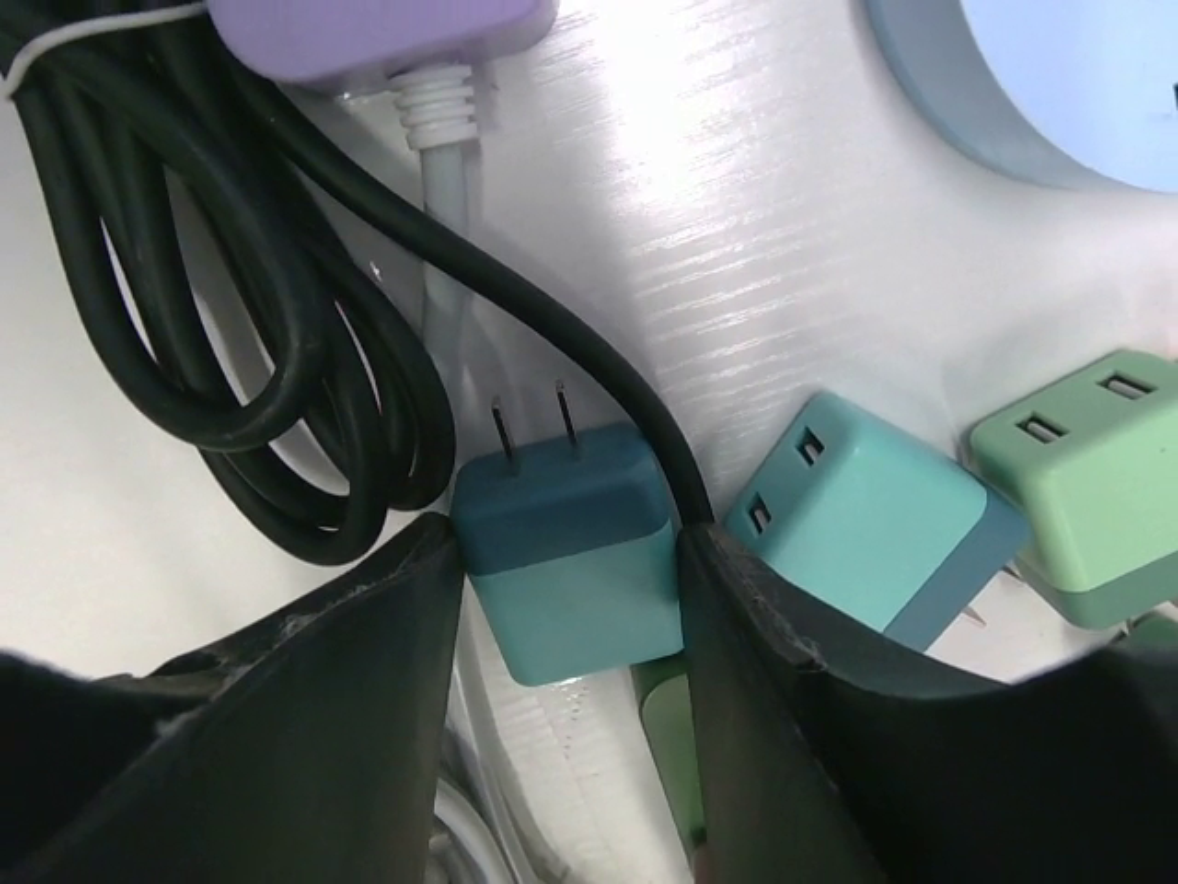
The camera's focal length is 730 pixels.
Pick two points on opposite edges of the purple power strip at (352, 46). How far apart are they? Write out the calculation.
Real span ~ 4.7 cm
Edge pixels: (227, 46), (531, 46)
Span in pixels = 531 - 227 = 304 px
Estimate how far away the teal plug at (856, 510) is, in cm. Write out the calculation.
Real span ~ 5.0 cm
Edge pixels: (775, 450), (973, 596)
Span in pixels = sqrt((973 - 775)**2 + (596 - 450)**2) = 246 px
Distance = focal length * real span / span in pixels = 730 * 5.0 / 246 = 14.8 cm
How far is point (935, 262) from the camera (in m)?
0.146
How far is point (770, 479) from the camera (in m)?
0.155
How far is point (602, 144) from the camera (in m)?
0.135
